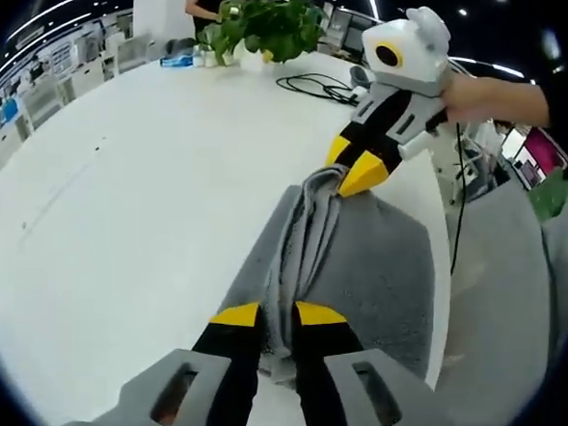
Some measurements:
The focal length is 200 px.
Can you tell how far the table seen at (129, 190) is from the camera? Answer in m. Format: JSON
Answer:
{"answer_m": 0.200}
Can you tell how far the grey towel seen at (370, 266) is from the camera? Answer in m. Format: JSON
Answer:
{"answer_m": 0.138}
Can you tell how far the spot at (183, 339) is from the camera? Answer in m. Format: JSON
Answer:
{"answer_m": 0.127}
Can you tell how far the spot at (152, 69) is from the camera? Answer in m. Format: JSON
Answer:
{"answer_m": 0.524}
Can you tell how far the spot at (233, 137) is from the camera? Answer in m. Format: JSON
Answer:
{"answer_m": 0.292}
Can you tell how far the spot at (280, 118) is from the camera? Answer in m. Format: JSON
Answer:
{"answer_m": 0.357}
